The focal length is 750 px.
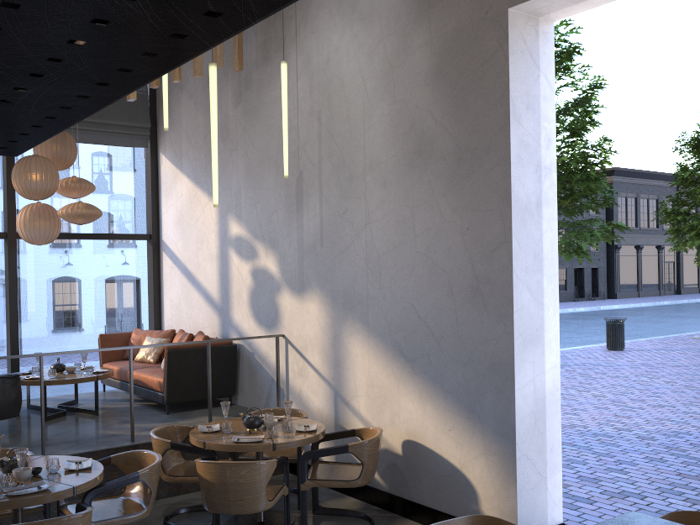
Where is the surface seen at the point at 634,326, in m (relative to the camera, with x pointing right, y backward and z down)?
(10.14, -26.57, 2.28)

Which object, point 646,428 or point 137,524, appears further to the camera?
point 646,428

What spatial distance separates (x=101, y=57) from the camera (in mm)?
912

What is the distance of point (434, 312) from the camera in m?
5.79

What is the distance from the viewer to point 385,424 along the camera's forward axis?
6.29 metres

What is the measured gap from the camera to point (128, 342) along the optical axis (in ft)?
31.6

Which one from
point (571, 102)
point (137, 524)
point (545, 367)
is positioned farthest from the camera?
point (571, 102)

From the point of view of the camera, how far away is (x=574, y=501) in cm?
659

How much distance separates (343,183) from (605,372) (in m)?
9.65

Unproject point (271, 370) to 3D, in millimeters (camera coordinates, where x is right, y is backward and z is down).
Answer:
(-817, -7763, 1125)

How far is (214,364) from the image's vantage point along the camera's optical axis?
8.10 m

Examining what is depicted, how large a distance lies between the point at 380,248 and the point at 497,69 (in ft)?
5.92

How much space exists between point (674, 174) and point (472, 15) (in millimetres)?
18125

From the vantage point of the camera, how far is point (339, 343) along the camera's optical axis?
6802 mm

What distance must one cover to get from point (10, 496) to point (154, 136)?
21.5ft

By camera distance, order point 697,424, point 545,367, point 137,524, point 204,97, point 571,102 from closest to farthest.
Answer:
point 545,367 → point 137,524 → point 204,97 → point 697,424 → point 571,102

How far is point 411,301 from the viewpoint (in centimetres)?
601

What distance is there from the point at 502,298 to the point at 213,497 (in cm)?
243

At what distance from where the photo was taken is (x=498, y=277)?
5266mm

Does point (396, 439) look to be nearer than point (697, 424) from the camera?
Yes

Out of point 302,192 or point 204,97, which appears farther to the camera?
point 204,97

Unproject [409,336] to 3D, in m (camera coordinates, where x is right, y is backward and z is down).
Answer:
(0.48, -6.03, 0.60)

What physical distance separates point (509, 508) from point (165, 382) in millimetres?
4051
